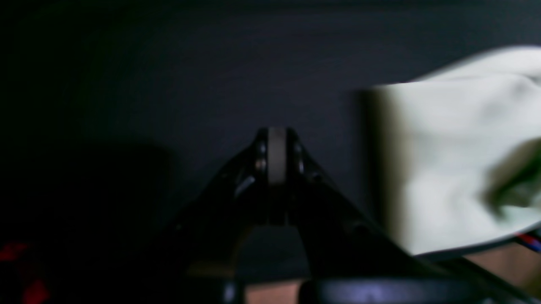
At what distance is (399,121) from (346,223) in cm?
16.9

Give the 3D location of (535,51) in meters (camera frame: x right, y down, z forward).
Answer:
(0.235, -0.093, 0.200)

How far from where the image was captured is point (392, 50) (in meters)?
0.192

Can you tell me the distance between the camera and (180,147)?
0.178 metres

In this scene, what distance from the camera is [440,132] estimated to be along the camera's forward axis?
0.200 meters

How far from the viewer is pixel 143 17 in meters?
0.163

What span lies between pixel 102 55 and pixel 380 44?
0.698 ft

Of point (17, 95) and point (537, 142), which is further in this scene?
point (537, 142)

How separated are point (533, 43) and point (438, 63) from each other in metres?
0.105

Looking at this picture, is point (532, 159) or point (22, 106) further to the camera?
point (532, 159)

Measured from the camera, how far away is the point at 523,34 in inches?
8.14

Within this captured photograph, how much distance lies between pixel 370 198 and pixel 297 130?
0.298 ft

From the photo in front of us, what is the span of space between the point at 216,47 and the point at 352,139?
13.1cm

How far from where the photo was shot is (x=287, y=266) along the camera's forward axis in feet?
0.674

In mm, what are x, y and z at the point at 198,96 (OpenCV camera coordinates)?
(-58, -44, 174)

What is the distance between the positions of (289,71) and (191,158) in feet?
0.337

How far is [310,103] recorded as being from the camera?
0.188 m

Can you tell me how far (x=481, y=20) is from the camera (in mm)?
200

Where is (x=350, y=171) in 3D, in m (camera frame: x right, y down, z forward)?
(0.066, 0.015, 0.200)

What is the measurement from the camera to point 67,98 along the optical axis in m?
0.161
